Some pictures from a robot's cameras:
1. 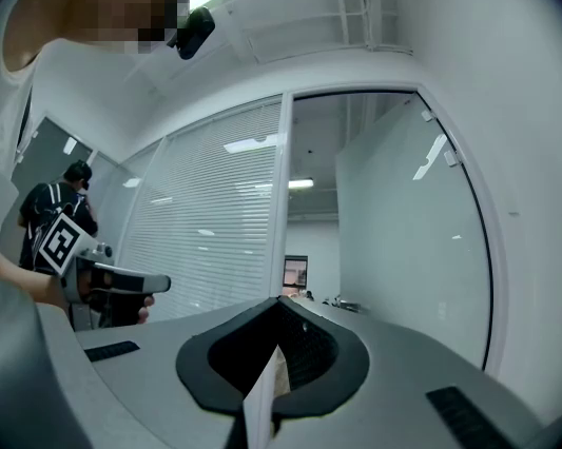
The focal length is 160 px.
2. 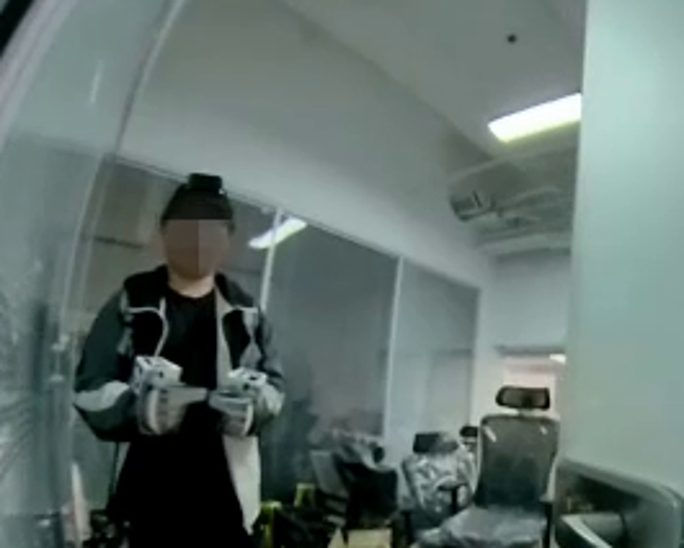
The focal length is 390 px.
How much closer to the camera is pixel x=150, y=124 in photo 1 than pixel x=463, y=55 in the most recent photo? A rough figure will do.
1293 mm

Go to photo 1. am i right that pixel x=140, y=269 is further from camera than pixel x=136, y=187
no

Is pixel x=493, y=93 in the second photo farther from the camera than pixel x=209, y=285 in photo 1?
yes

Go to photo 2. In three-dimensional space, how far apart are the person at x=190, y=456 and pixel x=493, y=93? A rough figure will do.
approx. 3022 mm

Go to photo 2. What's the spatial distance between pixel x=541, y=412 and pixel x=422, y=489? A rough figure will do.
approx. 767 mm

